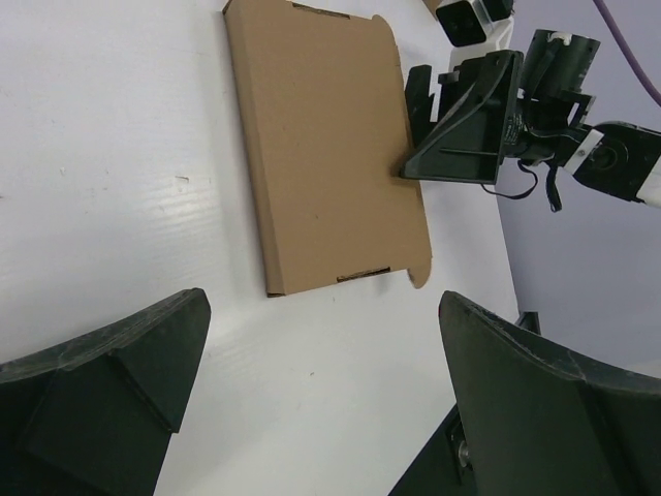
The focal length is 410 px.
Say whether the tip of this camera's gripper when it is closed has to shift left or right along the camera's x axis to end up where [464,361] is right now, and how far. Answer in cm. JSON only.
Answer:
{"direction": "right", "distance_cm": 4.3}

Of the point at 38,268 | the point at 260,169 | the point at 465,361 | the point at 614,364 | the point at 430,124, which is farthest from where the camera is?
the point at 614,364

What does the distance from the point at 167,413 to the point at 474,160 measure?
292 mm

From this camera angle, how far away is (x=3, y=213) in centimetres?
17.6

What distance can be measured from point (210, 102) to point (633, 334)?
2.420 ft

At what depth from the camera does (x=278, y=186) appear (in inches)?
10.59

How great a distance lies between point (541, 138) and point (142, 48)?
33.0cm

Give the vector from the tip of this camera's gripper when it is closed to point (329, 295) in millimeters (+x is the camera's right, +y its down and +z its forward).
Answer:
(0, 20, 188)

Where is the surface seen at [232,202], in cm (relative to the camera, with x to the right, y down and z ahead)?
(-6.9, -3.4, 27.3)

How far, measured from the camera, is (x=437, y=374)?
0.47m

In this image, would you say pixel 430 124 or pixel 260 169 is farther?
pixel 430 124

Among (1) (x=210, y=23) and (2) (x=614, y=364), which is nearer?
(1) (x=210, y=23)

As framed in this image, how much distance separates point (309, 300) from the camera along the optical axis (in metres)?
0.32

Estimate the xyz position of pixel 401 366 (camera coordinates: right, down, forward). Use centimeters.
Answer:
(6.7, 11.5, 40.8)

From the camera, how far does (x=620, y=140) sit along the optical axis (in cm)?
33.6

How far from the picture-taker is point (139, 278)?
0.717 ft

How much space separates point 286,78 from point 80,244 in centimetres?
17.0

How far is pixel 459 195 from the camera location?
0.58 m

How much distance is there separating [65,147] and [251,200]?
116mm

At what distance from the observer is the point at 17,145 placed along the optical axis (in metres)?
0.18

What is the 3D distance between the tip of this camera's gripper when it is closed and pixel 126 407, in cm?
7.4

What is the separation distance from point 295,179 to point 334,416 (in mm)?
190

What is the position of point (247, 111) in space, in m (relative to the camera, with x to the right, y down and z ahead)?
(-0.058, -0.094, 0.268)

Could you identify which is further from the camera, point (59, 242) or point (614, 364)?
point (614, 364)

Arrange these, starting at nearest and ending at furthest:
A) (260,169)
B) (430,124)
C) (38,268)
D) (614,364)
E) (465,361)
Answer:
(465,361)
(38,268)
(260,169)
(430,124)
(614,364)

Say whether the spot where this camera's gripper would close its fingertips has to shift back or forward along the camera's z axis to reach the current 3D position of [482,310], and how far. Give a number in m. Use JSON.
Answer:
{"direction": "back", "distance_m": 0.032}

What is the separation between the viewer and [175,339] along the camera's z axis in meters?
0.12
